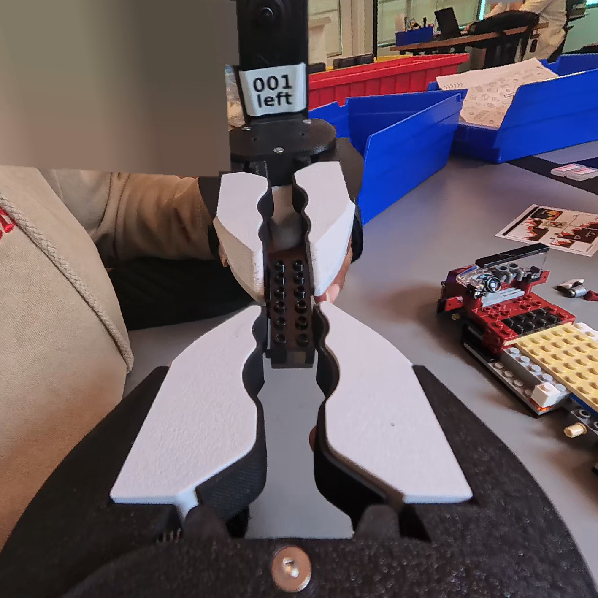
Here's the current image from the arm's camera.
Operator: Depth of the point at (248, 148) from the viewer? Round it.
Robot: Looks like 21 centimeters.
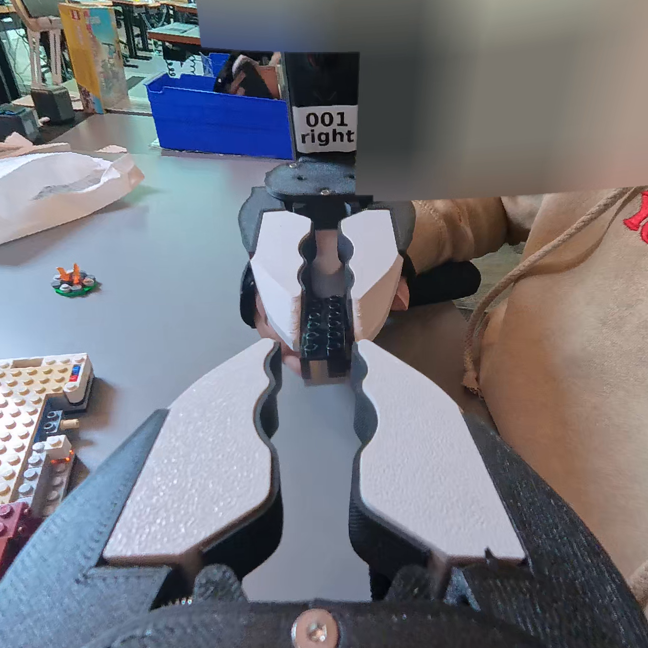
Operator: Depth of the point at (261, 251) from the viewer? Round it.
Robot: Looks like 19 centimeters.
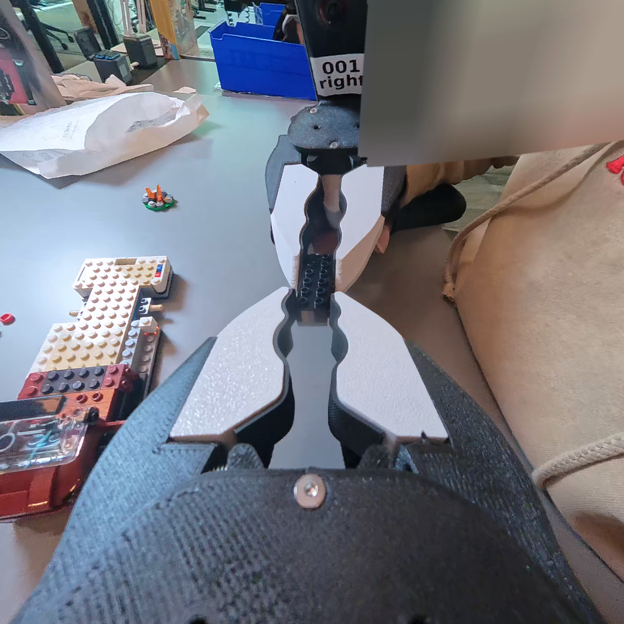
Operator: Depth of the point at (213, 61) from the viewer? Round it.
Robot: Looks like 84 centimeters.
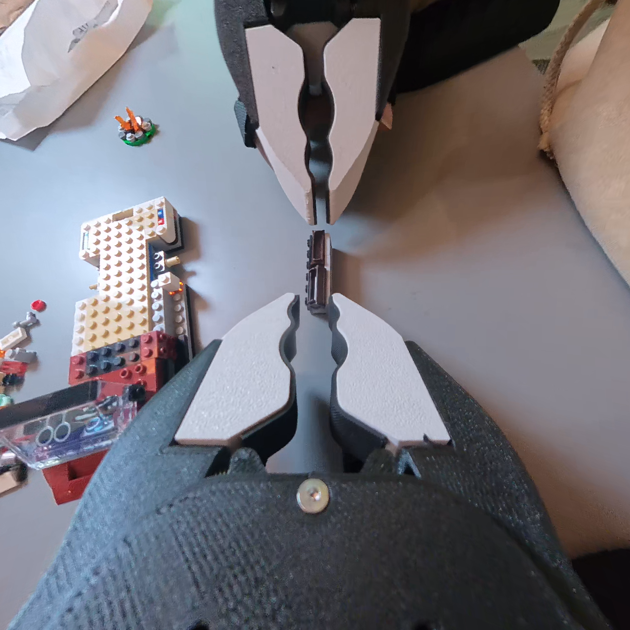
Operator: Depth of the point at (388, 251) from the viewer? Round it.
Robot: Looks like 17 centimeters.
